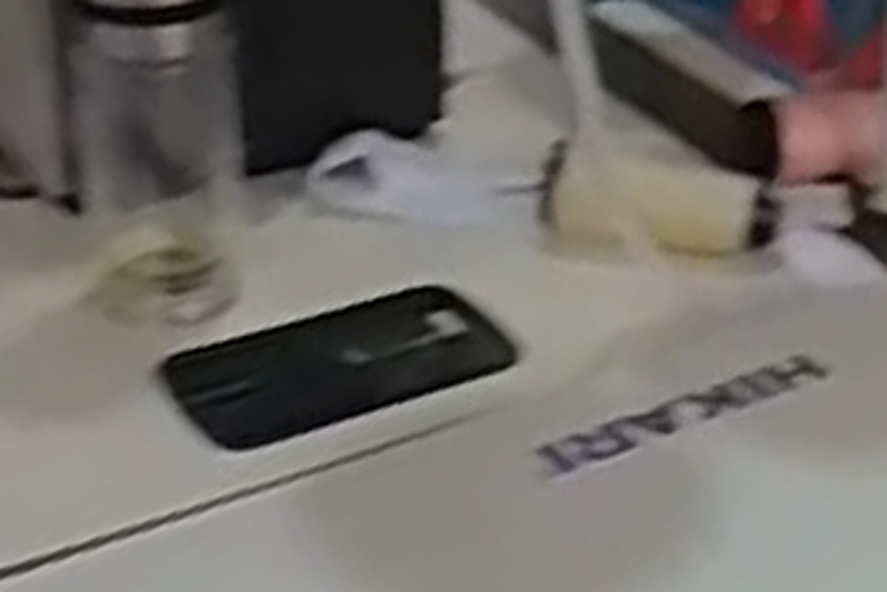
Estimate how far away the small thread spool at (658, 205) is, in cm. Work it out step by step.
Endpoints: (542, 201), (773, 213)
Actual span ≈ 11.1 cm
Apparent span = √((773 - 542)² + (213 - 201)²) = 231 px
Focal length ≈ 1910 px
Depth = focal length · actual span / apparent span = 1910 · 11.1 / 231 = 91.8 cm
